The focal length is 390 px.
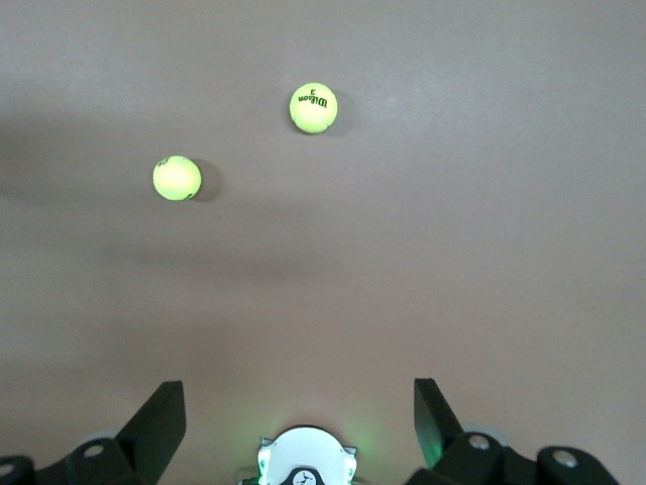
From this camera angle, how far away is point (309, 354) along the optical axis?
2.282 feet

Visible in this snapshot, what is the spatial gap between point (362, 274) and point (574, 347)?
0.396 meters

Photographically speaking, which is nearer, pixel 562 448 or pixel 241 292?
pixel 562 448

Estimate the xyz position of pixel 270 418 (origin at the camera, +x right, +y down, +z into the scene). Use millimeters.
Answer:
(-104, 329, 733)

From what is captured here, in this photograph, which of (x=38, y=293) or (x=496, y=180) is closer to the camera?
(x=496, y=180)

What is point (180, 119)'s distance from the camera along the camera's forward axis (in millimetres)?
602

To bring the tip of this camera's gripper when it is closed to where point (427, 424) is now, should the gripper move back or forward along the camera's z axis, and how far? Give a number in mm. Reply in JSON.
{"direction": "back", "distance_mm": 31}

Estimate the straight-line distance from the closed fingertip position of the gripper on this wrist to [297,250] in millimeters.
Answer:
489

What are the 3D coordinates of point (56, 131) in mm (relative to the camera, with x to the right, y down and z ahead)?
(-426, -177, 611)

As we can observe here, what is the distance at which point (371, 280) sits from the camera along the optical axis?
2.158ft

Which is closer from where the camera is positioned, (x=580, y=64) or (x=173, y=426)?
(x=173, y=426)

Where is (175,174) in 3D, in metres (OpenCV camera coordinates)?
(-0.216, -0.100, 0.560)

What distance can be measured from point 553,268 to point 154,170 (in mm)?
649

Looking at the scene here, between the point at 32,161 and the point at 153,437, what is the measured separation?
680 millimetres

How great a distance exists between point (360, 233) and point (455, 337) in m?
0.251

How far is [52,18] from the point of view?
570 mm

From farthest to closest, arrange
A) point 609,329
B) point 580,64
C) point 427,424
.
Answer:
point 609,329, point 580,64, point 427,424

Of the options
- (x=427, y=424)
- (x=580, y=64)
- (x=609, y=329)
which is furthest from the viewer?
(x=609, y=329)

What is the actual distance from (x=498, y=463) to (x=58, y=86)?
0.735 meters

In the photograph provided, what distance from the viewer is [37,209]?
0.643 m

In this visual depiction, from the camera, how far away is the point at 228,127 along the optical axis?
60.3cm

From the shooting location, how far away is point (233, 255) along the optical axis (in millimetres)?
654

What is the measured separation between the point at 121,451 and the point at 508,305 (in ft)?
2.192

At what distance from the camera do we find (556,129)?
0.589m

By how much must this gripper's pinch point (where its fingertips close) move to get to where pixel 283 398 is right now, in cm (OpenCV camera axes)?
(-6.7, 22.6, 55.7)

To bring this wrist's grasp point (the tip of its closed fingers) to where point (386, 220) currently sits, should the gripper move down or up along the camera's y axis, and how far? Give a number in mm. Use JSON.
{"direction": "up", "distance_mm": 97}

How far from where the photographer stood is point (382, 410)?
72.1 centimetres
